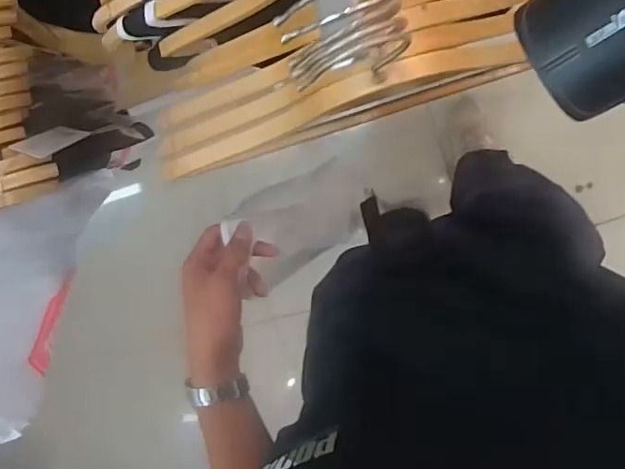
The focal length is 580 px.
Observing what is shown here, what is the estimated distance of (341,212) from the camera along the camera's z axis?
30.11 inches

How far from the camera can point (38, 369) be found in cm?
64.1

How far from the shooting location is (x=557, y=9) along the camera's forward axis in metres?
0.225

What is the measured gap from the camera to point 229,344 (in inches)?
19.97

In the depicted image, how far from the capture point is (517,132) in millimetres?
1259

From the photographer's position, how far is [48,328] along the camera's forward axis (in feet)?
2.136

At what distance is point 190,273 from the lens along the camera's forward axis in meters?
0.528
